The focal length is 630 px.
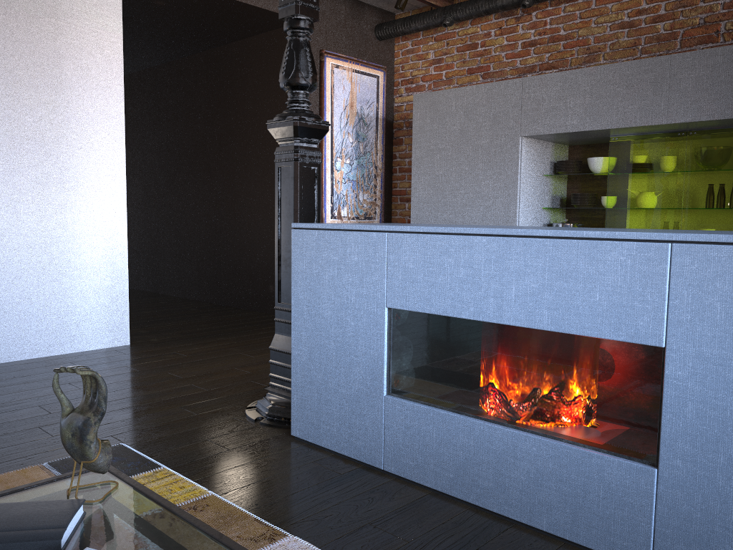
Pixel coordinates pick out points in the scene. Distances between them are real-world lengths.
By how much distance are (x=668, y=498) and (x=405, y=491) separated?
80 cm

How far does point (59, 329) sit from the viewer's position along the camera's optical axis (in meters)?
3.88

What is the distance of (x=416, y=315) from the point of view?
2033 millimetres

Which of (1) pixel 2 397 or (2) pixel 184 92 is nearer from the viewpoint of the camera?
(1) pixel 2 397

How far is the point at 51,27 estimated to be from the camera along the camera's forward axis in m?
3.71

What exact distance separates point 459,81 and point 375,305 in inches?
150

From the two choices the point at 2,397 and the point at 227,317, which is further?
the point at 227,317

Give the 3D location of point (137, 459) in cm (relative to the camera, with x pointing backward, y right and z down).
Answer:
(-223, -80, 63)

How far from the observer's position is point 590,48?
4.61 metres

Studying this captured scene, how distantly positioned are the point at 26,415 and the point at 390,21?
4365mm

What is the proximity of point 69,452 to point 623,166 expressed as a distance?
392cm

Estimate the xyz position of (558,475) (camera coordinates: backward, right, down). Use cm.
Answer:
(-171, 52, 53)

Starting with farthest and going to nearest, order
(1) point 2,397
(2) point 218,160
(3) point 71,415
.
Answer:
(2) point 218,160, (1) point 2,397, (3) point 71,415

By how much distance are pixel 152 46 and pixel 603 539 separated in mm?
5752

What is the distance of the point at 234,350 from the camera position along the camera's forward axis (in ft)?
13.4

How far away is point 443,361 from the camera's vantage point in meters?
1.97

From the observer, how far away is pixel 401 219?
594 centimetres

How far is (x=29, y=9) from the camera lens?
3.62 metres

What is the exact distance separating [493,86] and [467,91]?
0.21 metres

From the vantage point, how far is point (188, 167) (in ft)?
20.9

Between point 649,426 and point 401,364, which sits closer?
point 649,426

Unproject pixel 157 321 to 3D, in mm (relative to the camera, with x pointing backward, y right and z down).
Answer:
(-5118, -1682, 345)

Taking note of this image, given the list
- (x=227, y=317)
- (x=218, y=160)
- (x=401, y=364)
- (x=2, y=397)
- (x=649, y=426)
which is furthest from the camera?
(x=218, y=160)
